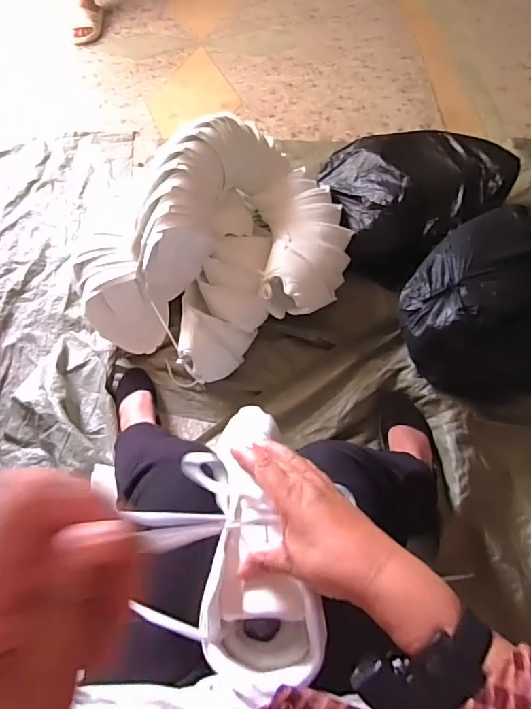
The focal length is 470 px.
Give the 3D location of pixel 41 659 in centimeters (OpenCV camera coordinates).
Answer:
(-8.1, 10.5, 18.3)

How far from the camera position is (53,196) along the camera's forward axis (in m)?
1.282

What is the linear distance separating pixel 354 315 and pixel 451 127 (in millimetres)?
839

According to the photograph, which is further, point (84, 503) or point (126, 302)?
point (126, 302)

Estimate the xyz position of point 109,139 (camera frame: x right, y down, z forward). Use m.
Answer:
(-0.503, -0.700, 1.391)

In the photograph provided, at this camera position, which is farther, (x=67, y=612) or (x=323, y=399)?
(x=323, y=399)

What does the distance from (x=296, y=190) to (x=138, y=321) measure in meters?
0.485

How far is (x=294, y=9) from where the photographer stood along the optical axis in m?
1.763

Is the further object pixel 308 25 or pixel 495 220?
pixel 308 25

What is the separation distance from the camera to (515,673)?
0.373 meters

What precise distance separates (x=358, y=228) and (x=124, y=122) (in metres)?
0.889

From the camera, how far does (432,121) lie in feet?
4.764

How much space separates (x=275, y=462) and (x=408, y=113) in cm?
140.5

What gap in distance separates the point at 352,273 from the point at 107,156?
2.735 feet

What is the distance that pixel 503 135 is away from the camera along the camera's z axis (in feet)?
4.936

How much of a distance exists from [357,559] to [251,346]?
2.287 feet

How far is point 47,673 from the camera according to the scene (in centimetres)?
18.5

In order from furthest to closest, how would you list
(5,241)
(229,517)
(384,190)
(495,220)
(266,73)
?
(266,73) → (5,241) → (384,190) → (495,220) → (229,517)

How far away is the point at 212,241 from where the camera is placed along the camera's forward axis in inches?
40.78

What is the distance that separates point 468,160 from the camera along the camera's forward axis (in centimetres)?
112.8

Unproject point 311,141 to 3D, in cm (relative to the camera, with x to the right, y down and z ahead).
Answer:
(14.7, -67.7, 142.5)

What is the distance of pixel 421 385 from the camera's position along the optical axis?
1031 mm

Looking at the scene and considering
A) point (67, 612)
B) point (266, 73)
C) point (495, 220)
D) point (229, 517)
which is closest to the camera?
point (67, 612)
